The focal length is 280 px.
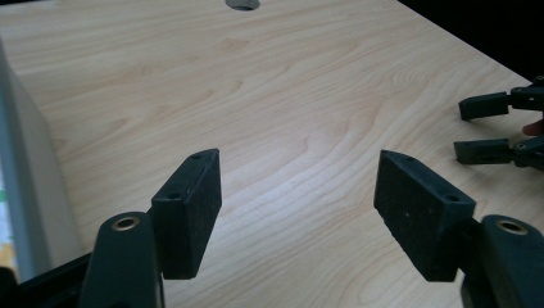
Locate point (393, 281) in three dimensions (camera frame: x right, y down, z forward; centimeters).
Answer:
(8.3, 8.8, 19.1)

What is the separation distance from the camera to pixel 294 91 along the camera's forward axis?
29.5 cm

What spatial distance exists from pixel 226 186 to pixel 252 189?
2.0cm

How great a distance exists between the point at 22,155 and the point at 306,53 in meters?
0.292

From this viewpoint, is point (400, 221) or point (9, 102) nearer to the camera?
point (400, 221)

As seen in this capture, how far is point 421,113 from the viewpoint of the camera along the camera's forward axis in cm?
29.8

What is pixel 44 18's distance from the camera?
0.317 meters

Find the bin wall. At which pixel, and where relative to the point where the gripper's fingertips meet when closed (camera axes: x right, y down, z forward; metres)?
(25, 173), offset (-0.114, 0.001, 0.004)

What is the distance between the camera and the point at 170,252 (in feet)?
0.237

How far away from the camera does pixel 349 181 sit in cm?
23.6

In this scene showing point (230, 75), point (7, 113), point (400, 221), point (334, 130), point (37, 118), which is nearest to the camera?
point (400, 221)

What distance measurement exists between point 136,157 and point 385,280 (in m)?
0.209

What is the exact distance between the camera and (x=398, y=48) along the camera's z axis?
1.224ft

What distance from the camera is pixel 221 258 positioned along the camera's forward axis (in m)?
0.186

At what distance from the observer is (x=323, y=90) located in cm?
30.2

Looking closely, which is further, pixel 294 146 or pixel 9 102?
pixel 294 146

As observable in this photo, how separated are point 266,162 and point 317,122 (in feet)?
0.234

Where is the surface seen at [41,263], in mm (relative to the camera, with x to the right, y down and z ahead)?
(-83, 39, 100)
